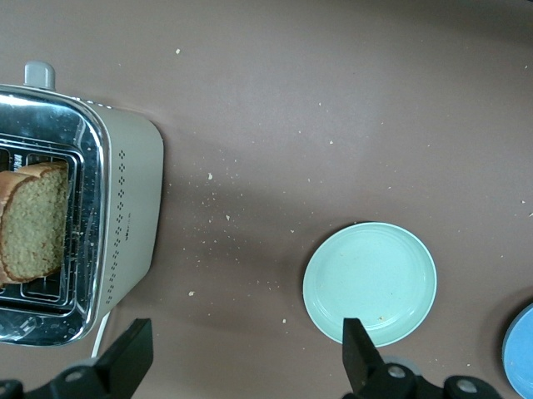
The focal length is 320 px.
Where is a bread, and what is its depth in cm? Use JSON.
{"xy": [34, 190], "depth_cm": 27.6}
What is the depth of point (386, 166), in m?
0.470
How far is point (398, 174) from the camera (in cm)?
47.2
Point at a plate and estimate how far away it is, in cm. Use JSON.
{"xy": [371, 273], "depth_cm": 49.3}
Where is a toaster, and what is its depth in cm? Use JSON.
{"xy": [110, 147], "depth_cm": 29.7}
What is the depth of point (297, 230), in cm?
48.6
